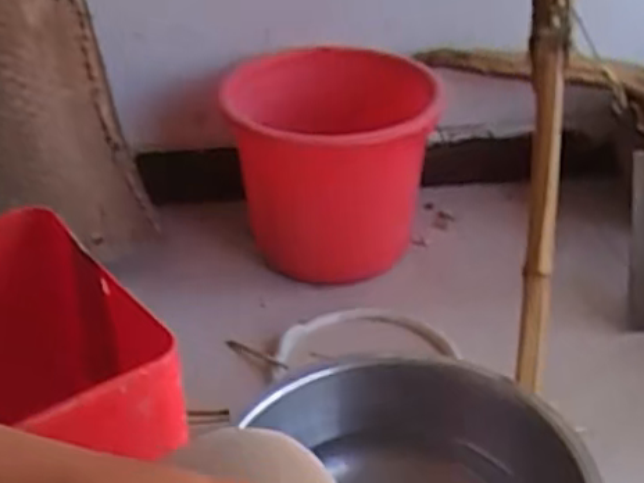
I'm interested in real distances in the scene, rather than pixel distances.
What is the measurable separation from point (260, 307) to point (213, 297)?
107 mm

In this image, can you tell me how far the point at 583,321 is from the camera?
1.29 metres

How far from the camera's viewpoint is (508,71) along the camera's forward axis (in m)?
1.46

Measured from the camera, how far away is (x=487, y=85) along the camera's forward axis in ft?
4.65

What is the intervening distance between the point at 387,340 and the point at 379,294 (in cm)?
15.1

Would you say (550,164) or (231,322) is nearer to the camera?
(550,164)

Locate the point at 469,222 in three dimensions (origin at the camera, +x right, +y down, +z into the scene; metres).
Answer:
(0.255, -0.032, 1.470)

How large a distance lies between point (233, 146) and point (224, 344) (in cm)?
31.8

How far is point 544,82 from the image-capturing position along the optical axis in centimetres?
99.6

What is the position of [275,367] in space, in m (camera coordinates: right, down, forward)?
(-0.063, 0.171, 1.156)

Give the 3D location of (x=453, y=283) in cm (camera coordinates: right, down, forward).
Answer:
(21.2, 6.9, 137.3)

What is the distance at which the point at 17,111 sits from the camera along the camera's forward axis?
1.25m

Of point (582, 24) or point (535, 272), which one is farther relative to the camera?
point (582, 24)

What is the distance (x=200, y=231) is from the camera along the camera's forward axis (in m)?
1.40

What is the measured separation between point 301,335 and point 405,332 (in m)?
0.15

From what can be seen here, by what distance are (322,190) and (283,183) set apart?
5.8cm

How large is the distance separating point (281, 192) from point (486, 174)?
439 millimetres

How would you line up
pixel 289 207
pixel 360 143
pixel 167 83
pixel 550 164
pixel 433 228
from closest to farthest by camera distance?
1. pixel 550 164
2. pixel 360 143
3. pixel 289 207
4. pixel 433 228
5. pixel 167 83

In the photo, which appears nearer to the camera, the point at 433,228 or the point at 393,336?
the point at 393,336

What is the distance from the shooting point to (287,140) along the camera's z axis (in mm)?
1139

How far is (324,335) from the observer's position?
1.17 meters

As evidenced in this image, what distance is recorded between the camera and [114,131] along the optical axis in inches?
53.27

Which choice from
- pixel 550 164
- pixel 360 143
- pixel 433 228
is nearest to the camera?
pixel 550 164
